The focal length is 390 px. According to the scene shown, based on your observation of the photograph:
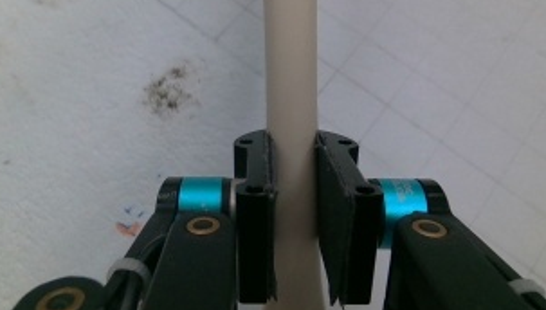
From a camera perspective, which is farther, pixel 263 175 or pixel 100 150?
pixel 100 150

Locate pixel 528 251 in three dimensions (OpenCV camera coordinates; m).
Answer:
(0.089, 0.034, 0.141)

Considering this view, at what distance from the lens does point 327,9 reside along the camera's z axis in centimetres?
16.7

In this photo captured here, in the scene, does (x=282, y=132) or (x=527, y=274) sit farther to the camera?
(x=527, y=274)

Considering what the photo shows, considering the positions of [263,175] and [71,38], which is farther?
[71,38]

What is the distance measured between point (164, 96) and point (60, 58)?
49 mm

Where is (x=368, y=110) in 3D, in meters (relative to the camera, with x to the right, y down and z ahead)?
(0.037, -0.017, 0.154)

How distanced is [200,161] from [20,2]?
11.1 cm

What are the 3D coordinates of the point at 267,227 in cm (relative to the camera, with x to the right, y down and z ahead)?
(-0.1, 1.4, 7.7)

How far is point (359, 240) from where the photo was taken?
78 mm

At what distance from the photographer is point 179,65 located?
15.8cm

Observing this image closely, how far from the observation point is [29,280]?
134 mm

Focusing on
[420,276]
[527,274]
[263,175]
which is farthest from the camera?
[527,274]

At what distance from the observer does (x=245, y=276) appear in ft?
0.261

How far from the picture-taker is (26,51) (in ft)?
0.520

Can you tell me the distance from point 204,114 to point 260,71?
0.095ft

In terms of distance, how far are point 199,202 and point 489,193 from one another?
0.115 meters

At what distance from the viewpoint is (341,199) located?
8.1cm

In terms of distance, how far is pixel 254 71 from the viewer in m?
0.158

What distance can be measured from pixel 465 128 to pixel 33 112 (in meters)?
0.170

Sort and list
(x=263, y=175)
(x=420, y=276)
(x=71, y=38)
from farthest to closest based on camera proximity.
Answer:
(x=71, y=38) > (x=263, y=175) > (x=420, y=276)

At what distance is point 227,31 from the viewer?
0.534 ft

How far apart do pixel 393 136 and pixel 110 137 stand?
10.9cm
